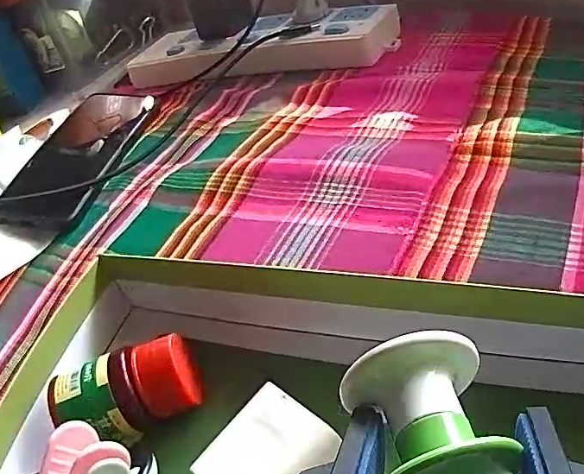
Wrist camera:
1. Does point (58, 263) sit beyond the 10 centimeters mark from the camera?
Yes.
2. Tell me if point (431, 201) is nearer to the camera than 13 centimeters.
No.
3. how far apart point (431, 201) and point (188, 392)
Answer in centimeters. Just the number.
13.9
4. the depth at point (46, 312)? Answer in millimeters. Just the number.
275
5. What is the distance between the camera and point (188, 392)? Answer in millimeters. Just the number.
180
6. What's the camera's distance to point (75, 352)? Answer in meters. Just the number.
0.218
